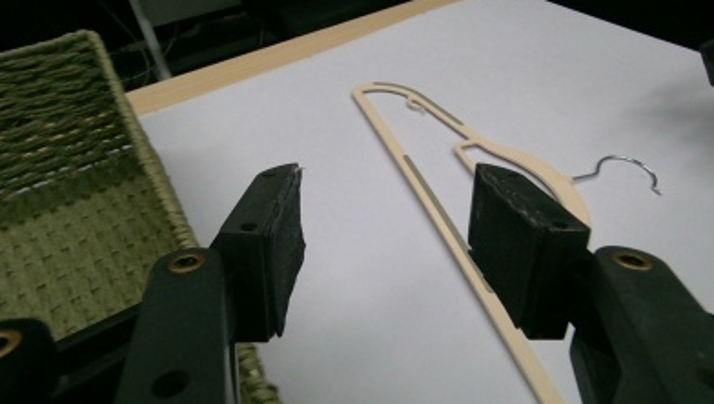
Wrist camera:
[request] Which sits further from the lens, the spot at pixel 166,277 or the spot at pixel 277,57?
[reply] the spot at pixel 277,57
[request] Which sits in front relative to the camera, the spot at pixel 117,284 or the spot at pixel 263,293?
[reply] the spot at pixel 263,293
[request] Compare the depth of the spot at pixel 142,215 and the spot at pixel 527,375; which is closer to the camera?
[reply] the spot at pixel 527,375
